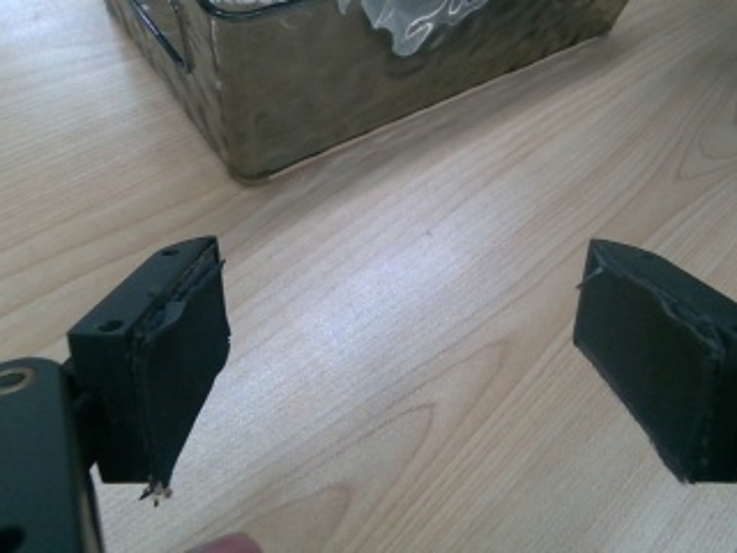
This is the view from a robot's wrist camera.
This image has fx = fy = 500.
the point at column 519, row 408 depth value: 176 mm
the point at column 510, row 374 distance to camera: 183 mm
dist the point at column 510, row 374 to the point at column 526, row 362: 8 mm
